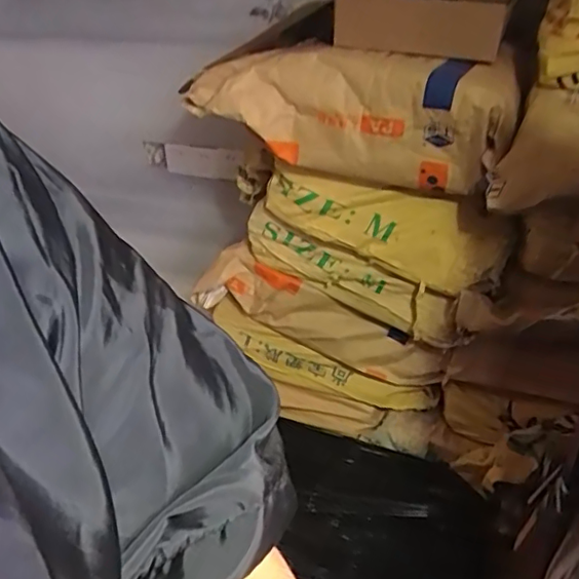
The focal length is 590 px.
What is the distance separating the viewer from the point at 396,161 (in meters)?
0.979

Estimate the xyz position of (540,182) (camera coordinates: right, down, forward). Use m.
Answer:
(0.349, -0.149, 0.817)

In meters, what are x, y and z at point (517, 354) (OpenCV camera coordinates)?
(0.425, 0.121, 1.095)

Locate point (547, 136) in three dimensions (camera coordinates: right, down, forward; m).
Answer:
(0.371, -0.221, 0.846)

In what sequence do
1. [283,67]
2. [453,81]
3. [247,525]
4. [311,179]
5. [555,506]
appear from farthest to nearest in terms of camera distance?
[311,179], [283,67], [453,81], [555,506], [247,525]

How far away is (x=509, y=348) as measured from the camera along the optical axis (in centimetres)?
109.5

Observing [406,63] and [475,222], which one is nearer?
[406,63]

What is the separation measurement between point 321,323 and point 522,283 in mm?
426

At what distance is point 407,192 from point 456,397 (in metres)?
0.447

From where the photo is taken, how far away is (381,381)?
130.4 centimetres

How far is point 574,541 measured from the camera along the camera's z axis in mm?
649

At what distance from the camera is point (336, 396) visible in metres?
1.382

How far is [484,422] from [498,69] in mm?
674

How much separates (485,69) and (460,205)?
215mm

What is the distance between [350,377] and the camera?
4.398 feet

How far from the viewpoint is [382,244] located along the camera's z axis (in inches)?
41.77

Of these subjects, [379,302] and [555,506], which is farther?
[379,302]

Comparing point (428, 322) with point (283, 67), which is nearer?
point (283, 67)

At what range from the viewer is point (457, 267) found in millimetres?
1004

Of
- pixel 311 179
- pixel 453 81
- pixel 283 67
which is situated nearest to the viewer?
pixel 453 81

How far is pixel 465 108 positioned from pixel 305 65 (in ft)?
0.864

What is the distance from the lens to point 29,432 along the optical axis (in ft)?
0.540

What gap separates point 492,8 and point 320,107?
29.0cm
